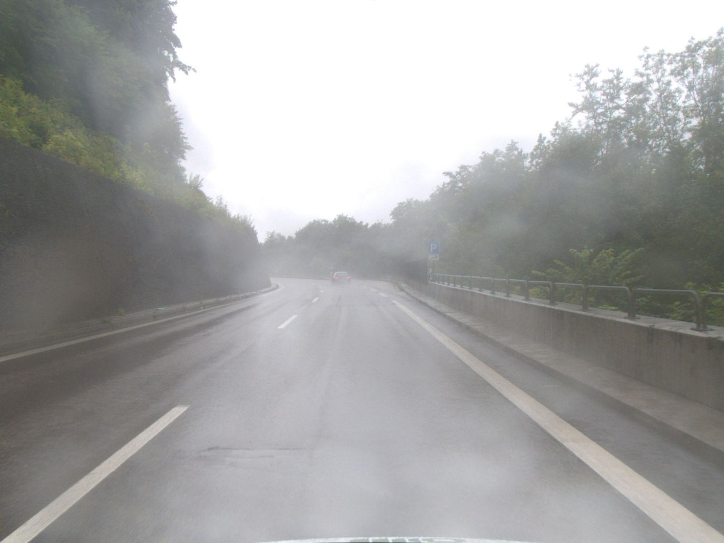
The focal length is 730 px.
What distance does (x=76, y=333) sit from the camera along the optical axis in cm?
1763

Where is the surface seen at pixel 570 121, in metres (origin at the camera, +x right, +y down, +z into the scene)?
(8.25, -5.66, 28.82)

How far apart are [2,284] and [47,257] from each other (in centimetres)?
293

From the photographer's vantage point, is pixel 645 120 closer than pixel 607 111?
No

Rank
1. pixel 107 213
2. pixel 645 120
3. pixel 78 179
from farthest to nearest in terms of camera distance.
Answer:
pixel 645 120, pixel 107 213, pixel 78 179

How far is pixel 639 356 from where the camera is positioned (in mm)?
9415

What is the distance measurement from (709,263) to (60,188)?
18440 mm

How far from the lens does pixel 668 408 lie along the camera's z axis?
738 cm

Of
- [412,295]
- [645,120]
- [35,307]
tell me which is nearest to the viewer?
[35,307]

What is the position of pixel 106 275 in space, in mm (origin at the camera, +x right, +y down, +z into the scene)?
(-8032, 112, 23061)

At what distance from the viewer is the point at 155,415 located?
7.85m

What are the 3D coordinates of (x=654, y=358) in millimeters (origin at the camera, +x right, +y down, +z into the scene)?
(3571, 1011, 8888)

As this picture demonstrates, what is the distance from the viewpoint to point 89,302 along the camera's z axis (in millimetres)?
20999

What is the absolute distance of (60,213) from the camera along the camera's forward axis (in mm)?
20985

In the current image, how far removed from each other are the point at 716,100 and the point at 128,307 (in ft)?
128

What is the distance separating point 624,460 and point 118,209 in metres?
24.1

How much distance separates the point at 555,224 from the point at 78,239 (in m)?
18.8

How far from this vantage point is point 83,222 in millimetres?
22647

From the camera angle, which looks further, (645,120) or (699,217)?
(645,120)

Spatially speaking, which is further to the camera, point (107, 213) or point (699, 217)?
point (107, 213)

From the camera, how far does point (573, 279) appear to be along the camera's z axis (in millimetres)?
23642

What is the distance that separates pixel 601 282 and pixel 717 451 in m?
16.3

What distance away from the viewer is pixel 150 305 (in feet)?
88.3
